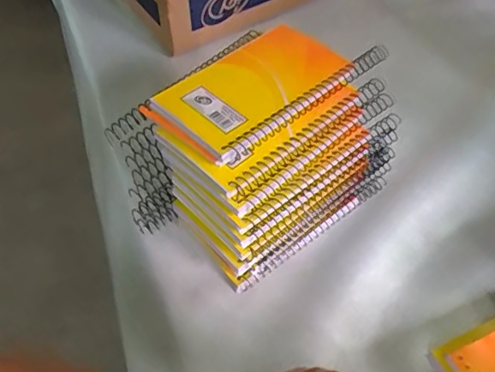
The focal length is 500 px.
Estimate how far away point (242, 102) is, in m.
0.363
